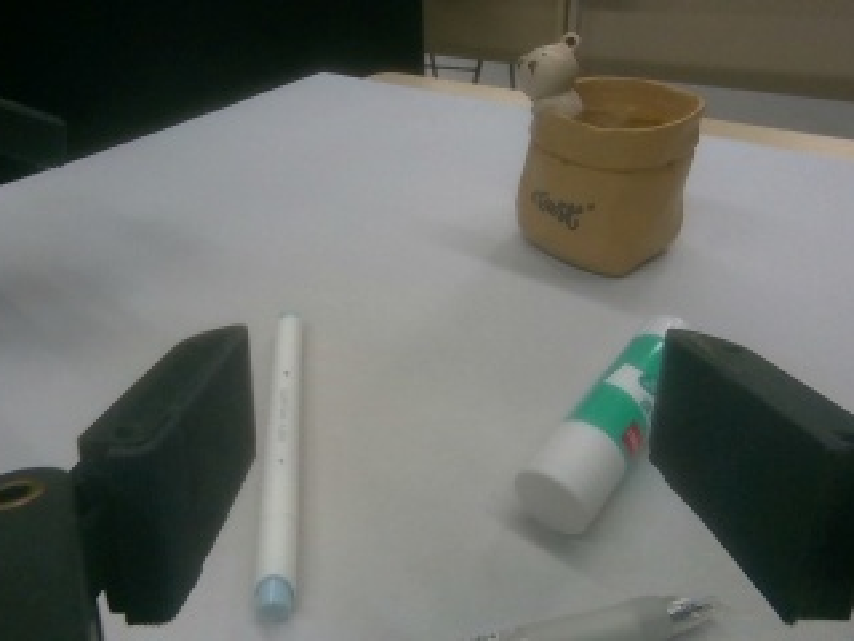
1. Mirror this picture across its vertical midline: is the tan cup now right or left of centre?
Left
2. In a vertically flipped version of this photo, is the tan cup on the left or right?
Right
